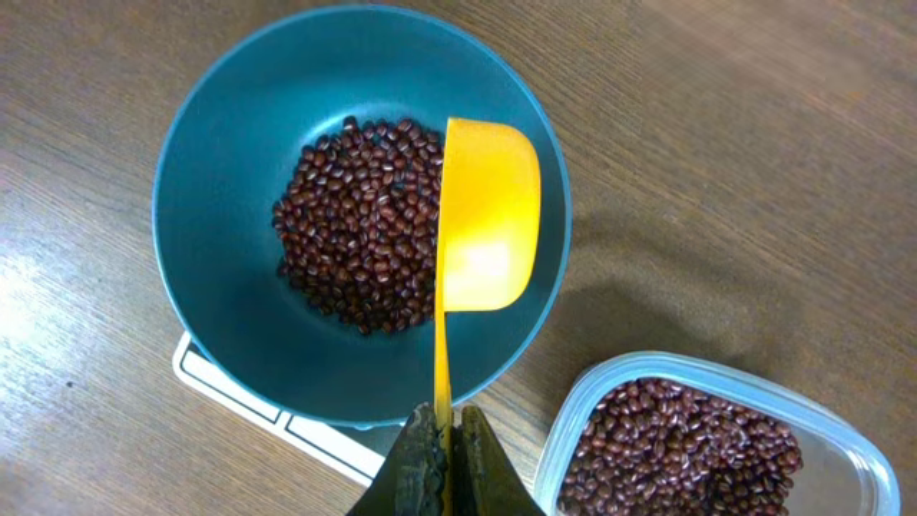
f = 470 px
Question: How far does the hand have to reach forward to get level with the bowl seen at column 229, row 171?
Answer: Looks like 142mm.

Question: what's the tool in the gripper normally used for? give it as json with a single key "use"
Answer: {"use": "scooping up and moving food or loose ingredients"}

Question: Does the bowl seen at column 229, row 171 lie left or right of the jaws?
Answer: The answer is left.

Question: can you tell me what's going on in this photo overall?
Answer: a black gripper is holding a yellow scoop over a blue bowl with small dark red beans in it. the bowl sits on a white object on a wood-grain surface, and a clear container at the lower right holds more of the same looking beans.

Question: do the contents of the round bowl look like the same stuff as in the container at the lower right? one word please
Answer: yes

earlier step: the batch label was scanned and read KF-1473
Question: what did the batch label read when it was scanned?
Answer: it read KF-1473

